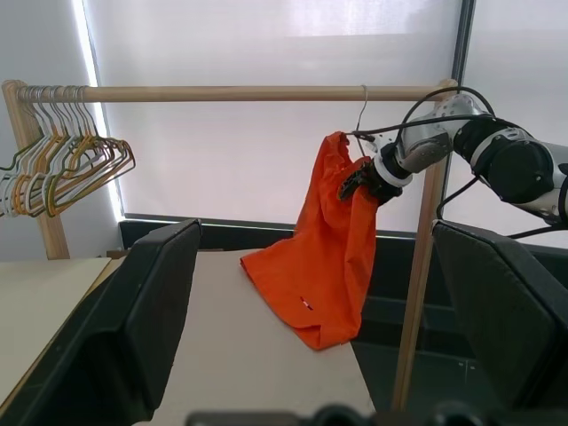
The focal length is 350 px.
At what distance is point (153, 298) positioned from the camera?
2.71 inches

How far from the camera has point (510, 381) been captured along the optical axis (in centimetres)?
7.2

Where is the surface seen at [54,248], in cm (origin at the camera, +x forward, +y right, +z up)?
(67.6, -44.5, -6.9)

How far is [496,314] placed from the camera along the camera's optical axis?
0.075 meters

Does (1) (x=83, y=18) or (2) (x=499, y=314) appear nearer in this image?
(2) (x=499, y=314)

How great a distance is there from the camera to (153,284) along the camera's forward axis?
69mm

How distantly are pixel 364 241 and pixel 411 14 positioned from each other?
0.825 meters

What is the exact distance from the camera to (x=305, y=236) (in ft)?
2.101

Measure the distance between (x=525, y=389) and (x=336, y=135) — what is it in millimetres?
591

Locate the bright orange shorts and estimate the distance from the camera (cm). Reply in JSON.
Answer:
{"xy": [333, 249], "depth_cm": 61.5}

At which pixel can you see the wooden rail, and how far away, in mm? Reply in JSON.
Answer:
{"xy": [248, 93], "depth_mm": 636}

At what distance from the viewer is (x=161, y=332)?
7.3 cm

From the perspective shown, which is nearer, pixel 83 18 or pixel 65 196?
pixel 65 196

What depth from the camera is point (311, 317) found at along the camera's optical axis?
504mm

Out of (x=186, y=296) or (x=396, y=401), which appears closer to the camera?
(x=186, y=296)

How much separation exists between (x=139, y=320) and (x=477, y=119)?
0.427 m

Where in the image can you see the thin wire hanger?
[360, 114]

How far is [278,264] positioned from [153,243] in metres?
0.551

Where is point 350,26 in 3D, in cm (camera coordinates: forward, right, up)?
(104.8, 20.9, 57.0)

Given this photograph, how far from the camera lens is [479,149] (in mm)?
379
